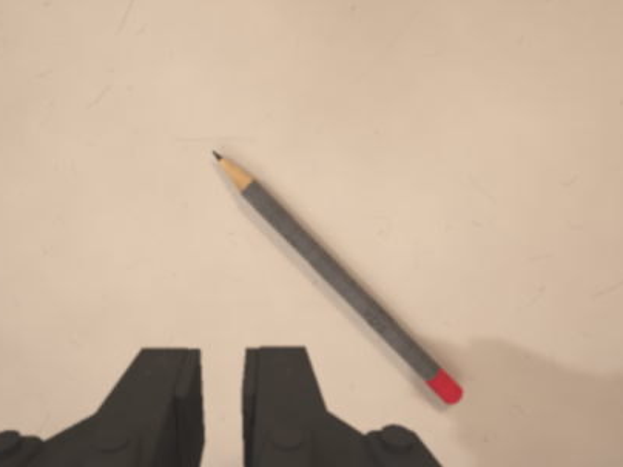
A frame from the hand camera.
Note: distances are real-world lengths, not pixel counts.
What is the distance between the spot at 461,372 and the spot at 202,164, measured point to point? 12.1 centimetres.
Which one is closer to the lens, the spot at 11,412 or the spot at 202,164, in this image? The spot at 202,164.
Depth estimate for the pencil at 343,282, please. 16.6 centimetres.
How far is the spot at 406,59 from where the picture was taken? 15.2 centimetres.
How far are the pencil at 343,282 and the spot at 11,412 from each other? 17.7 centimetres.
